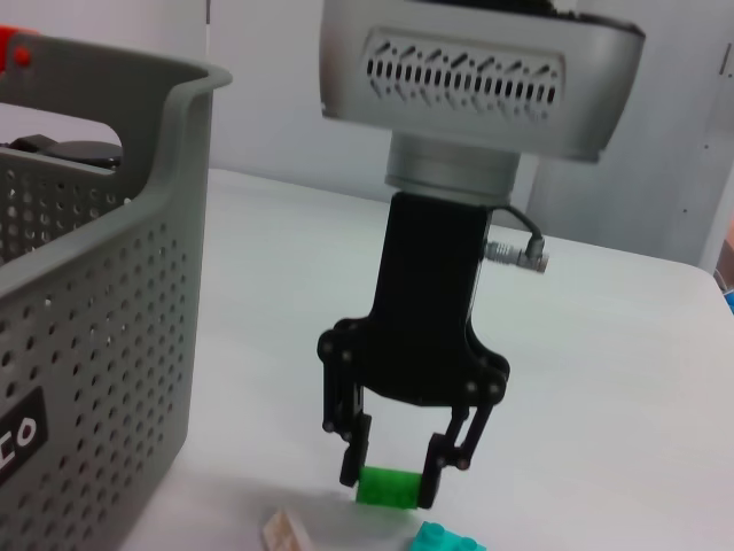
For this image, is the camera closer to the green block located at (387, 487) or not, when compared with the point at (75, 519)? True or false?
false
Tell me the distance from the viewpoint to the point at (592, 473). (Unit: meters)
0.398 meters
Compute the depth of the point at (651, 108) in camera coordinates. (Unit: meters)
0.767 meters
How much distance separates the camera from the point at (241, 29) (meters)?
0.795 meters
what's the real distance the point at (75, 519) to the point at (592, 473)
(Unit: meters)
0.276 meters
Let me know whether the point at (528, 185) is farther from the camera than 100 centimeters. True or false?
false
